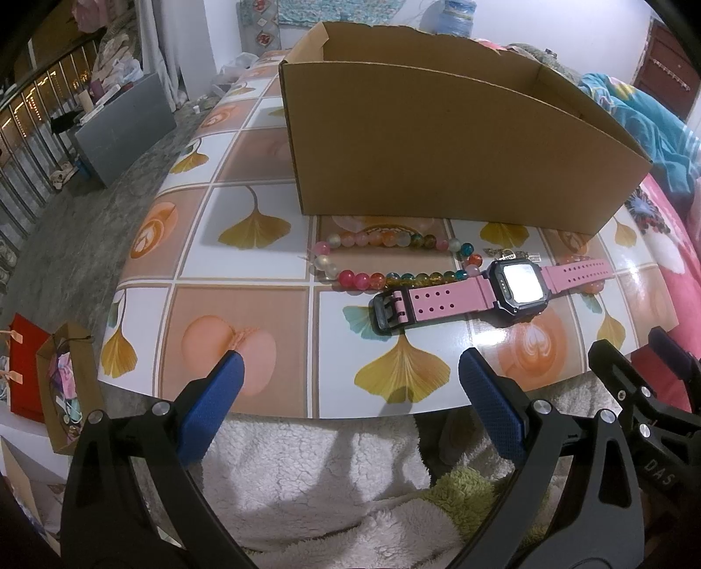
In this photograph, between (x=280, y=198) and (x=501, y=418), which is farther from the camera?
(x=280, y=198)

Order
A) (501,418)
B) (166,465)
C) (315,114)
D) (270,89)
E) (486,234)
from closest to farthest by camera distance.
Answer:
(166,465), (501,418), (315,114), (486,234), (270,89)

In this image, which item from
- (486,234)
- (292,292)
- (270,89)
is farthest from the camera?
(270,89)

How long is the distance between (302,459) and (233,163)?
0.921 ft

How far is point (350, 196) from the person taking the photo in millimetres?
202

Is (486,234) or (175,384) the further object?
(486,234)

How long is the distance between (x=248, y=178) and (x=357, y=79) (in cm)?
16.0

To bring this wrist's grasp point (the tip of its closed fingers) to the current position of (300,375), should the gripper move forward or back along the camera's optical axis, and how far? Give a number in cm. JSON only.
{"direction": "forward", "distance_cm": 2.7}

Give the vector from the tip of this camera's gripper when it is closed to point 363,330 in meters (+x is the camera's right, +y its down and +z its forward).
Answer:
(0.007, -0.001, 0.042)

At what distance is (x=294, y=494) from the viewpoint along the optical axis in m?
0.141

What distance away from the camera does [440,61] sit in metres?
0.250

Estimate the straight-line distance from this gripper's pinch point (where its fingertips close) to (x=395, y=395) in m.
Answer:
0.051

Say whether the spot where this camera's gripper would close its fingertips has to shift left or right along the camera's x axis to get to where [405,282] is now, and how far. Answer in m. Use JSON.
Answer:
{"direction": "right", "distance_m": 0.036}

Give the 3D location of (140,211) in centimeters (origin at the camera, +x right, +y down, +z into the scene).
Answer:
(-84.9, -26.9, 80.7)

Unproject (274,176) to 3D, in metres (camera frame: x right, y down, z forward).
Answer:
(-0.076, -0.099, 0.239)

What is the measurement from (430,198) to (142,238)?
272 millimetres

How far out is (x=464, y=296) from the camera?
17.3cm

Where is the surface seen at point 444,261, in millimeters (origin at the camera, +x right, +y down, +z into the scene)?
(70, -13, 199)

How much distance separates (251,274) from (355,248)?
0.080m

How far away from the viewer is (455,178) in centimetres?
18.5

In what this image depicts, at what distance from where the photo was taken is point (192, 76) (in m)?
1.125

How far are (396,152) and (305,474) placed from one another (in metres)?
0.229

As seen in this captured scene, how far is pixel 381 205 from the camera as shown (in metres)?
0.209

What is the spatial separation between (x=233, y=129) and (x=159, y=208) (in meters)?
0.140

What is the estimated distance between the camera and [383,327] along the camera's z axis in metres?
0.169

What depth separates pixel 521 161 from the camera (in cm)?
16.2
